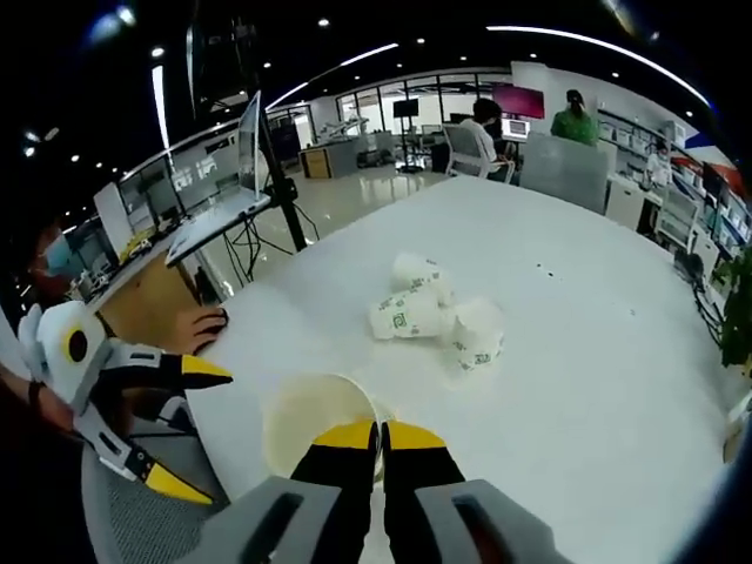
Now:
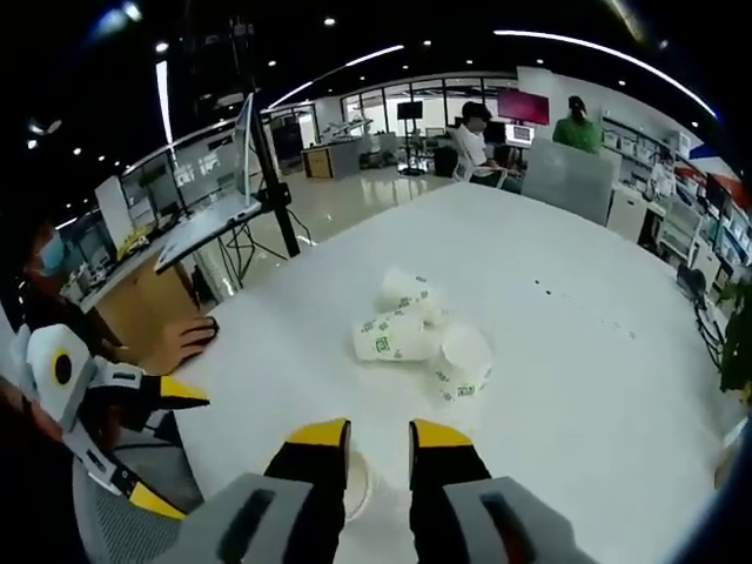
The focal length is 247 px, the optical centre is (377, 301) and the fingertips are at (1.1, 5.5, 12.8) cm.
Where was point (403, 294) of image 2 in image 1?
[415, 276]
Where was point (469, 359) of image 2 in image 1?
[486, 327]
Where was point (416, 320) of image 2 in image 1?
[431, 297]
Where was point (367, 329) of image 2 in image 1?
[384, 307]
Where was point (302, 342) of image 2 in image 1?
[318, 324]
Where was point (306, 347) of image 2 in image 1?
[322, 329]
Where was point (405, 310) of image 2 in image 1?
[420, 289]
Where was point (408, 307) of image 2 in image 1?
[421, 286]
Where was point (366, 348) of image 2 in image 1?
[383, 325]
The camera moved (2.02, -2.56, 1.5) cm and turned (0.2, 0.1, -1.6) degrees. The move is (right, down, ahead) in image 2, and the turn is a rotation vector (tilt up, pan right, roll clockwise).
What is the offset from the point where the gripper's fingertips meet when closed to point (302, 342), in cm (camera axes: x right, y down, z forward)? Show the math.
Match in image 1: (318, 324)
Lens distortion: small
With the camera's turn undone = (318, 324) rotated by (-0.2, -0.1, 1.6) degrees = (317, 323)
Disparity in y = 323 - 342 = -19 px
Pixels from centre = 323 - 301 = 22 px
Depth = (focal length * move down - pixels from centre * move ahead) / disparity = (247 * (-2.56) - 22 * 1.5) / (-19) = (-632.32 - 33) / (-19) = -665.32 / (-19) = 35.0 cm
Right of the camera ≈ -11.1 cm
Down from the camera ≈ 6.1 cm
From the fingertips = (right, down, depth) - fingertips = (-11.1, 6.1, 35.0) - (1.1, 5.5, 12.8) = (-12.2, 0.6, 22.2) cm
Between the fingers? no
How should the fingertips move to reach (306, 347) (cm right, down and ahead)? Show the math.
Match in image 1: (322, 329)
Lens distortion: small
With the camera's turn undone = (322, 329) rotated by (-0.2, -0.1, 1.6) degrees = (321, 328)
Disparity in y = 328 - 347 = -19 px
Pixels from centre = 328 - 301 = 27 px
Depth = (focal length * move down - pixels from centre * move ahead) / disparity = (247 * (-2.56) - 27 * 1.5) / (-19) = (-632.32 - 40.5) / (-19) = -672.82 / (-19) = 35.4 cm
Right of the camera ≈ -10.7 cm
Down from the camera ≈ 6.8 cm
From the fingertips = (right, down, depth) - fingertips = (-10.7, 6.8, 35.4) - (1.1, 5.5, 12.8) = (-11.8, 1.3, 22.6) cm
Between the fingers? no
